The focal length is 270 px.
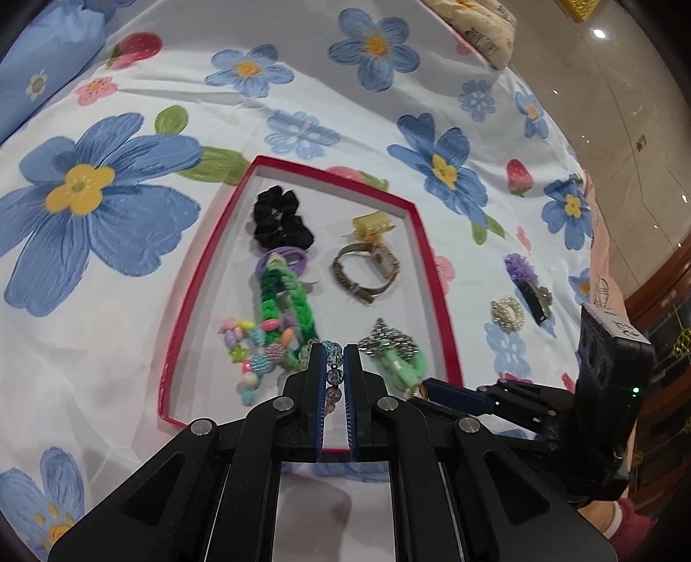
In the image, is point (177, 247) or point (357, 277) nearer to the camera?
point (177, 247)

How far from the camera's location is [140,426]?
0.111 metres

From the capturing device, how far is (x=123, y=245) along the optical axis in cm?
16.4

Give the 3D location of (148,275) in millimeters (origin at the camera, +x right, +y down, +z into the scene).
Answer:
(-138, -7, 165)

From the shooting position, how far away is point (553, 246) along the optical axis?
1.913 ft

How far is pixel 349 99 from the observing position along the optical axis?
1.314ft

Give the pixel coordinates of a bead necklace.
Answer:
(333,375)

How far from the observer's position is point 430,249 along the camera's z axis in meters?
0.280

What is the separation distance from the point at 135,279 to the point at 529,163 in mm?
854

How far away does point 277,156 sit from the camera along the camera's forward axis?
32.5 cm

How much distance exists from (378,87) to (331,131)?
0.514 ft

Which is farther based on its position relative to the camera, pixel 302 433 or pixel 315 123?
pixel 315 123

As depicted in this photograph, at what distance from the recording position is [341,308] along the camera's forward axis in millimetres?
226

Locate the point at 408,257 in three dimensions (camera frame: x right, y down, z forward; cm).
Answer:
(8.8, -3.1, 30.3)

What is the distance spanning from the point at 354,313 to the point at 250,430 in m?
0.170

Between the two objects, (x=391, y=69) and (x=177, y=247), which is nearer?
(x=177, y=247)

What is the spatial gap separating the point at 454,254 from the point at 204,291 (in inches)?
12.56

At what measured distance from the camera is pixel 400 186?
0.374m
